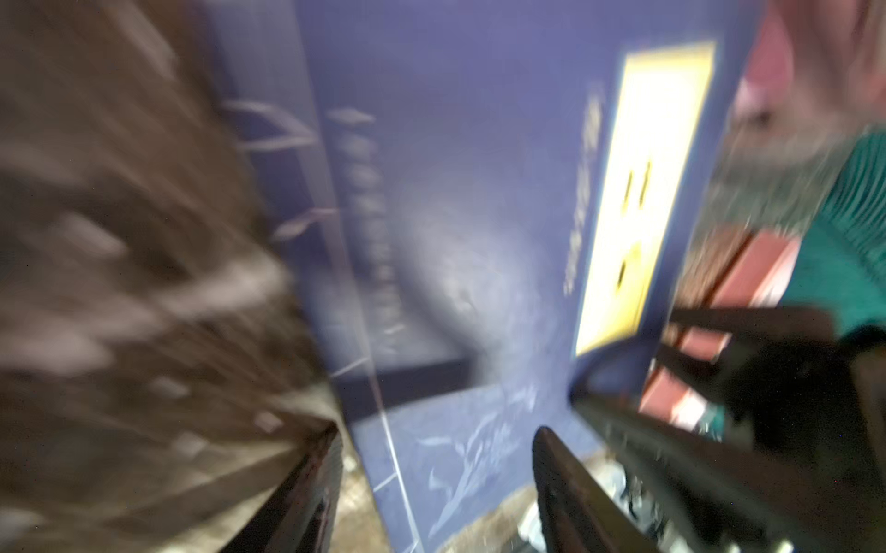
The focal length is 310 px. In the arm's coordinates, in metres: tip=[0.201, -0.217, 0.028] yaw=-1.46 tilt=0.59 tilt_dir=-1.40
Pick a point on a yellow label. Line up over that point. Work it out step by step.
Yellow label: pixel (643, 203)
Where the gripper would land: (412, 418)
Gap right in the image ≈ 0.078 m
Gap up in the image ≈ 0.061 m
Image right, in the arm's axes = (cos(yaw), sin(yaw)) = (cos(-1.46), sin(-1.46)) = (0.111, -0.994)
Image up, in the arm's axes = (-sin(yaw), cos(yaw)) = (0.994, 0.111)
Move = gap right × image right + gap up × image up = 0.078 × (0.111, -0.994) + 0.061 × (0.994, 0.111) = (0.069, -0.071) m
Goal = tip + move = (0.201, -0.217) + (0.069, -0.071) = (0.270, -0.288) m
Distance to move = √(0.069² + (-0.071)²) = 0.099 m
Lined up to begin with (within 0.02 m)? 0.099 ≥ 0.02, so no
